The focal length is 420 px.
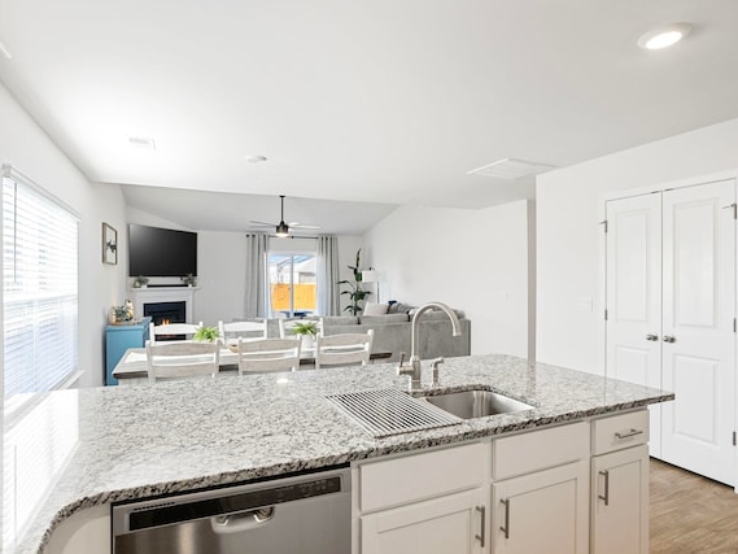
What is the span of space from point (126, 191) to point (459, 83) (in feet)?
20.0

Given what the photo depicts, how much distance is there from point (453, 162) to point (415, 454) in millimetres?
2859

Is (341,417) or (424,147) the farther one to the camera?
(424,147)

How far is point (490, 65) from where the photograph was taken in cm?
200

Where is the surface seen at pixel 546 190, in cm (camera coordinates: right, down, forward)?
(169, -83, 407)

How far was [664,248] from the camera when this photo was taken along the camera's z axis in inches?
123

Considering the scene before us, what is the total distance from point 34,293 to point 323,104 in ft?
7.51

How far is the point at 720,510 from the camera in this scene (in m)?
2.52

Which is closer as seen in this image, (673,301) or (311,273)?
(673,301)

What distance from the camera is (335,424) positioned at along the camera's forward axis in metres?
1.33

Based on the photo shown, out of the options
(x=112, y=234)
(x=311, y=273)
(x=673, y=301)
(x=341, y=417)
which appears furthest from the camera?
(x=311, y=273)

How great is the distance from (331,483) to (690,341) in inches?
117

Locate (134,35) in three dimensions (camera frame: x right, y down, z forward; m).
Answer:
(-0.96, -0.98, 1.70)

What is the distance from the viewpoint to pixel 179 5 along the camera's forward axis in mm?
1527

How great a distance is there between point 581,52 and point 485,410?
5.36 feet

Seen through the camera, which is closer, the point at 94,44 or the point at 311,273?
the point at 94,44

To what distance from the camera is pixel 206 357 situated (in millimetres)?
3033

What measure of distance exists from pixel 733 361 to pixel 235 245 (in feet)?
26.7

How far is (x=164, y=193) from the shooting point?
266 inches

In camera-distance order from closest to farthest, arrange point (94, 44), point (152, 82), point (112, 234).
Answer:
point (94, 44), point (152, 82), point (112, 234)

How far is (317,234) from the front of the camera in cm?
954

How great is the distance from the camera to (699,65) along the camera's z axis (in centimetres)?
204

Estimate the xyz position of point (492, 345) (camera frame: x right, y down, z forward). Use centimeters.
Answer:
(175, 98, 604)
